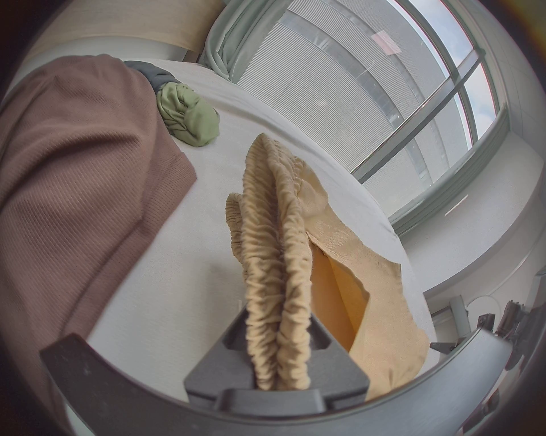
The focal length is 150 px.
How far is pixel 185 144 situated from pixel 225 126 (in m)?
0.121

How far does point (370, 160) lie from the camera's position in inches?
45.45

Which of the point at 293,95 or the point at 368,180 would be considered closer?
the point at 293,95

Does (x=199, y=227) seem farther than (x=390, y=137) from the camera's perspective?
No

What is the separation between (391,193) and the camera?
1283 millimetres

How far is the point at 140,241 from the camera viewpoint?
0.077 metres

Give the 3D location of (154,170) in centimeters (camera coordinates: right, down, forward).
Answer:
(-9.8, -3.9, 9.8)

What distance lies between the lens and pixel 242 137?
258mm

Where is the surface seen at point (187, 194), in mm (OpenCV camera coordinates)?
(-80, -22, 125)

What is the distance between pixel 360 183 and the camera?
1246 millimetres

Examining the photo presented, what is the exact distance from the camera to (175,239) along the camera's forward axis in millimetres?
97

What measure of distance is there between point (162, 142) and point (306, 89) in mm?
1192

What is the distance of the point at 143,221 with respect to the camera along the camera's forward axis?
0.082 m

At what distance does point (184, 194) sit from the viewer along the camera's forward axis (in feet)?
0.386

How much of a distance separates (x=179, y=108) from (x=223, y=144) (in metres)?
0.083

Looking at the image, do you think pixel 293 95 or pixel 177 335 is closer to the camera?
pixel 177 335

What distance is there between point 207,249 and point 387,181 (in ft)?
5.464

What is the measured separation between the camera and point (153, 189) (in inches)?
3.70

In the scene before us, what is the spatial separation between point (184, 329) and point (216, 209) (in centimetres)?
10.3

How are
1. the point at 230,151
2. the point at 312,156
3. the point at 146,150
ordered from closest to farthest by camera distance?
1. the point at 146,150
2. the point at 230,151
3. the point at 312,156

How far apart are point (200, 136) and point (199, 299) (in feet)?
0.601

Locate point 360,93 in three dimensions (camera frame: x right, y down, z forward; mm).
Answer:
(677, -971, 816)

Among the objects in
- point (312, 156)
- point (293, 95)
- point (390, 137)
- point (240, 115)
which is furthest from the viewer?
point (390, 137)
